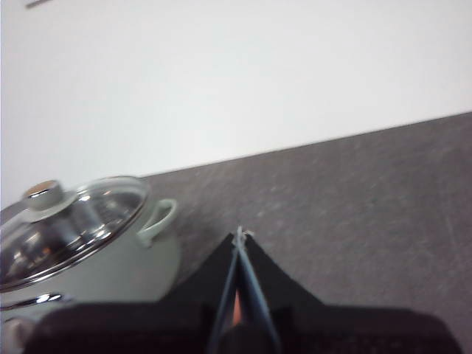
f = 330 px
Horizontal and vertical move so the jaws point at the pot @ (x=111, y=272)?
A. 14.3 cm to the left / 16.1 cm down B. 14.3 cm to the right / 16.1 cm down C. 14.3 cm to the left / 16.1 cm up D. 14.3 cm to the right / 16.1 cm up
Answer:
A.
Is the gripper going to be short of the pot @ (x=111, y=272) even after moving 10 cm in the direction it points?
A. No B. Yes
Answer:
B.
